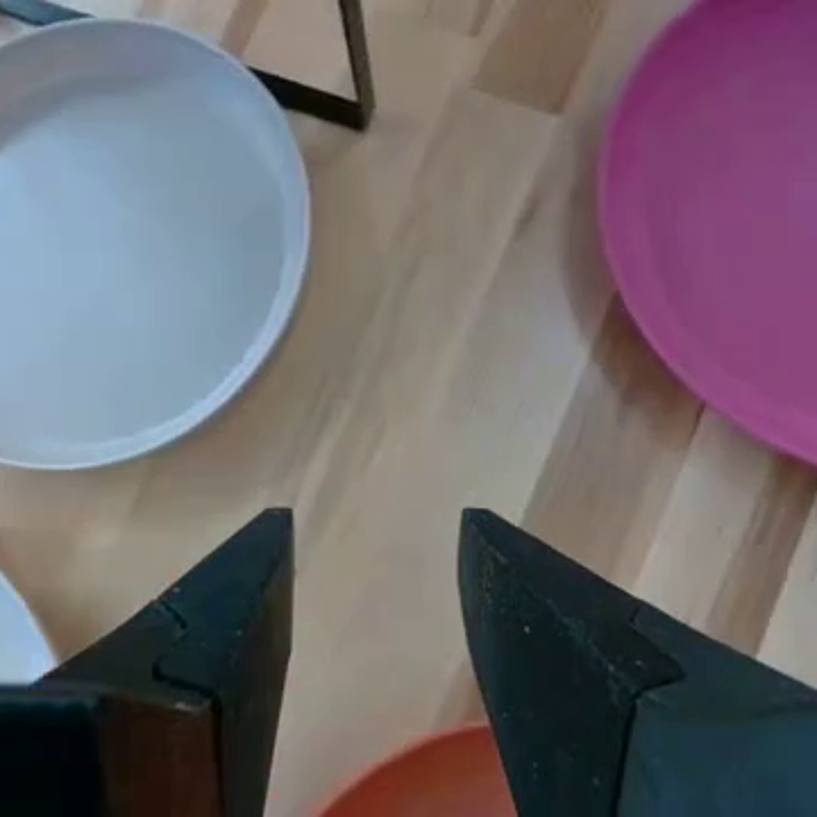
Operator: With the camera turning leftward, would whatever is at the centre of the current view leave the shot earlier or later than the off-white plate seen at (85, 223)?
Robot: Earlier
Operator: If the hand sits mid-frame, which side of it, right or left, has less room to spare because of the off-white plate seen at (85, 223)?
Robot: Left
